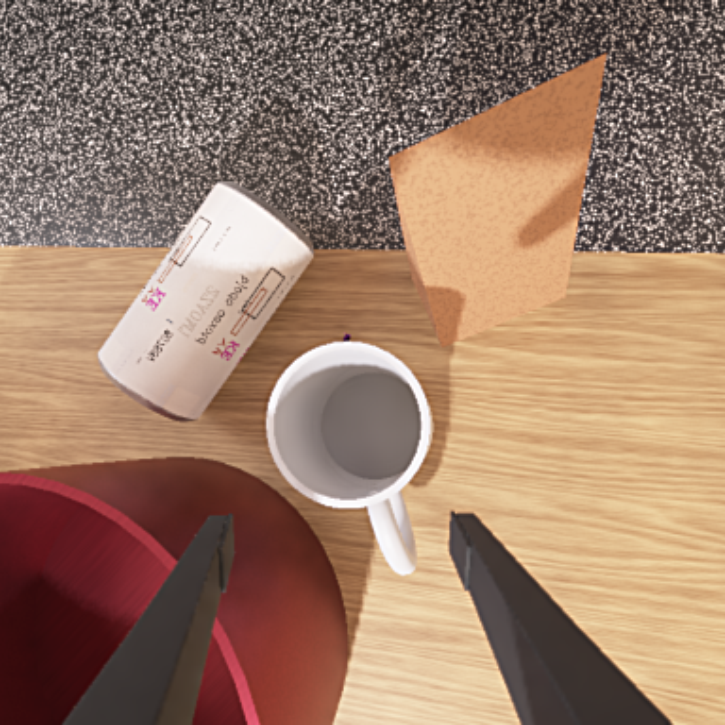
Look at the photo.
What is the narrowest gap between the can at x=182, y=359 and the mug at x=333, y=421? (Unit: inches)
2
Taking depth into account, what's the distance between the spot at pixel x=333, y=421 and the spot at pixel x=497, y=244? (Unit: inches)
5
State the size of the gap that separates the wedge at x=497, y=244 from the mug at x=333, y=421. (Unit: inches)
1
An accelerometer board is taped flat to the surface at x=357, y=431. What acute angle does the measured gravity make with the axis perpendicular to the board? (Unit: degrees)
0
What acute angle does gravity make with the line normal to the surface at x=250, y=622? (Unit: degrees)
90
